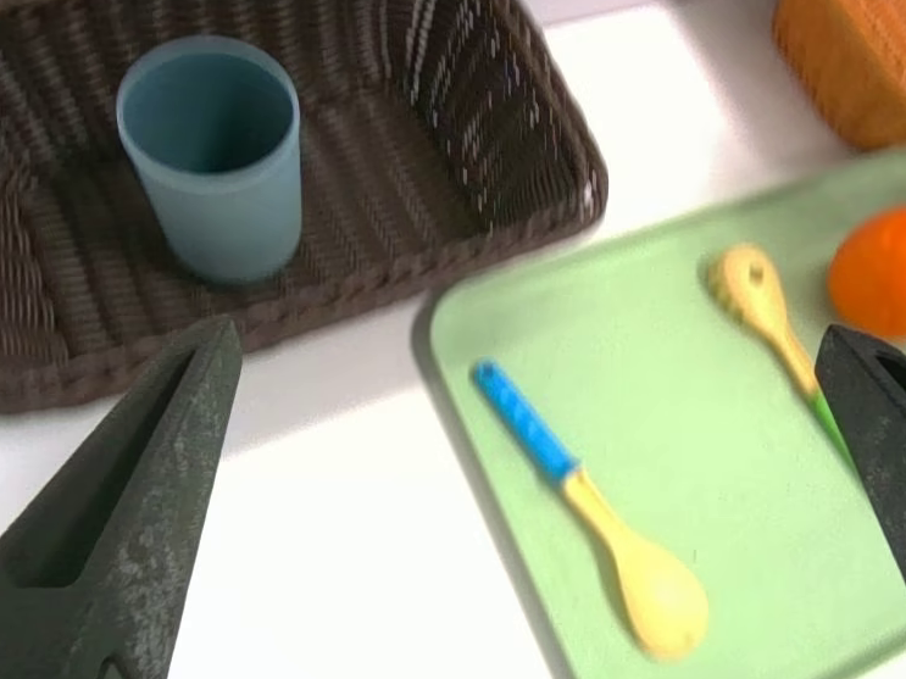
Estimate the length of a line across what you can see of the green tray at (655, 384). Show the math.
True size ≈ 26.8 cm
Edges: (662, 225), (899, 650)
Apparent size = √((899 − 662)² + (650 − 225)²) = 487 px
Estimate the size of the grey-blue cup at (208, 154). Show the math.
True size ≈ 11.4 cm
Edges: (207, 35), (210, 280)
Apparent size = √((210 − 207)² + (280 − 35)²) = 245 px
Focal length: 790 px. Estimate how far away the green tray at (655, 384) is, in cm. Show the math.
Depth = focal length × true size / apparent size = 790 × 26.8 / 487 = 43.5 cm
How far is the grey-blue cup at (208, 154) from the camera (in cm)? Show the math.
Depth = focal length × true size / apparent size = 790 × 11.4 / 245 = 36.8 cm
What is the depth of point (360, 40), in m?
0.442
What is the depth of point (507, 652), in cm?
37.8
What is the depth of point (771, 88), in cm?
55.0
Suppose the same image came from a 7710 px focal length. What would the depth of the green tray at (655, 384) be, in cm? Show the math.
Depth = focal length × true size / apparent size = 7710 × 26.8 / 487 = 424.3 cm
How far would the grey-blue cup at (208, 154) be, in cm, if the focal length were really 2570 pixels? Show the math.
Depth = focal length × true size / apparent size = 2570 × 11.4 / 245 = 119.6 cm
